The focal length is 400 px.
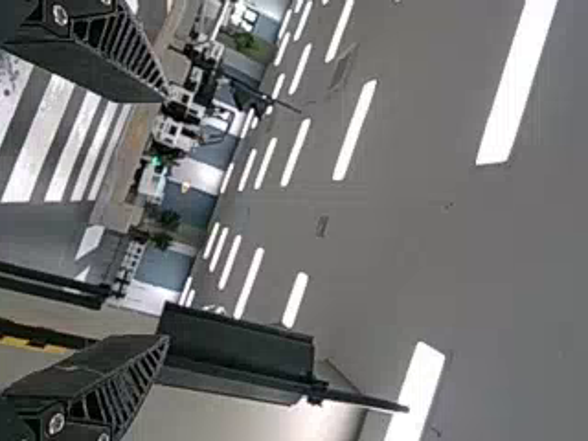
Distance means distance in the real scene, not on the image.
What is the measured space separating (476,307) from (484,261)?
0.26 metres

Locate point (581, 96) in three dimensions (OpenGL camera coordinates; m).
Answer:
(1.468, 0.635, -1.927)

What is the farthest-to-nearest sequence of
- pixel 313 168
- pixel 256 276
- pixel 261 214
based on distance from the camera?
pixel 261 214
pixel 256 276
pixel 313 168

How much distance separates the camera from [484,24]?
9.596 feet

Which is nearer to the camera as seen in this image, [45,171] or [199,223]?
[45,171]

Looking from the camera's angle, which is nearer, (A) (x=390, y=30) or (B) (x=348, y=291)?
(B) (x=348, y=291)

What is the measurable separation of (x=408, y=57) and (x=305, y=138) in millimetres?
2711

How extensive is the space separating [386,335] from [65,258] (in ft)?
14.62

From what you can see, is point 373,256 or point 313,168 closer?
point 373,256

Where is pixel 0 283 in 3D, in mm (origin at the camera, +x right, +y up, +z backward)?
(-1473, -320, -2076)

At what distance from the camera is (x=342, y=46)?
6.31 meters

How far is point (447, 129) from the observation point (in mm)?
2924

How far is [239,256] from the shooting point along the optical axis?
8.25 metres

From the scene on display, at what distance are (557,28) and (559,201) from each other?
1.13m

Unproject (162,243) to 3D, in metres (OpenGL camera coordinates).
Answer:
(-3.941, -0.695, -12.229)

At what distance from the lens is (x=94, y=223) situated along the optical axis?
6338 millimetres

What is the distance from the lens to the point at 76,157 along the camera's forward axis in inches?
165.29

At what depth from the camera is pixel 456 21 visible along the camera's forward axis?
332.6 centimetres

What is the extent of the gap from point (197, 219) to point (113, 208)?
5734 millimetres

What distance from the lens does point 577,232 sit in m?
1.71

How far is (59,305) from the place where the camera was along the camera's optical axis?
7.894ft

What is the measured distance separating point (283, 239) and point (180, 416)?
362.6cm

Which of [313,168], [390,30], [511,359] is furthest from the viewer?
[313,168]
